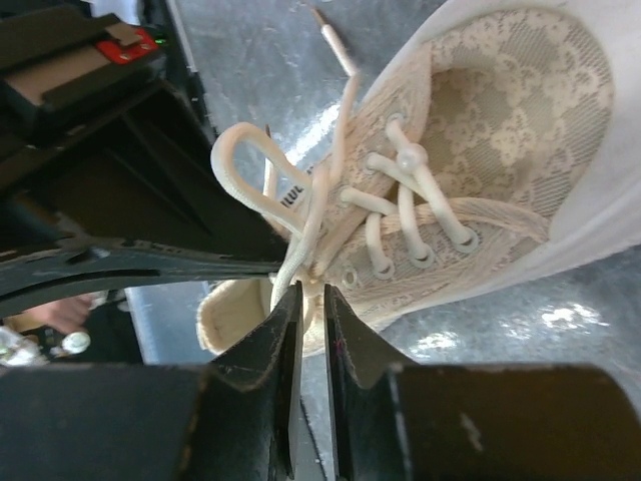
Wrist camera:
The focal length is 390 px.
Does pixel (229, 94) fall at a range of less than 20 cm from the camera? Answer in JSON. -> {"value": false}
